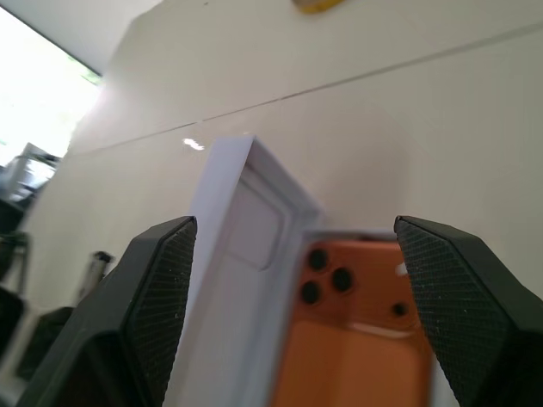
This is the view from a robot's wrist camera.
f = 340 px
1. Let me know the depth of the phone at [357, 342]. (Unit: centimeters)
Looks like 16.7 cm.
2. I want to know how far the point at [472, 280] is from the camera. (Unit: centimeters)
Maybe 6.6 cm.
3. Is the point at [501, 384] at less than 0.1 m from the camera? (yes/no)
Yes
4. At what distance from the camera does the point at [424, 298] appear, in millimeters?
Around 86 mm.
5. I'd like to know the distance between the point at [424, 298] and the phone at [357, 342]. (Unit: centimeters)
Roughly 9.2 cm.
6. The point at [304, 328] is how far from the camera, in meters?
It's 0.184 m away.
